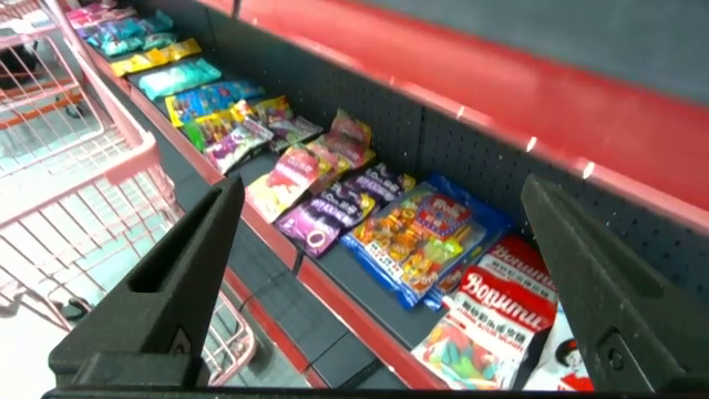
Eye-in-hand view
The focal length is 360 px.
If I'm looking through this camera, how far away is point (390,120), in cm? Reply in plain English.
Point (390,120) lies at roughly 72.0 cm from the camera.
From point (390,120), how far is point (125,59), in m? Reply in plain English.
The real-world distance between point (390,120) and point (125,59) is approximately 0.982 m.
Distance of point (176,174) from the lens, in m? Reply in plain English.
The depth of point (176,174) is 1.355 m.
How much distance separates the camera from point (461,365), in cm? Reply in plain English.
Point (461,365) is at a depth of 45.6 cm.
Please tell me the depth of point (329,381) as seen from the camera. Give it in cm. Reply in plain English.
Relative to the camera, point (329,381) sits at a depth of 84.0 cm.
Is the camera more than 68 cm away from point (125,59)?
Yep
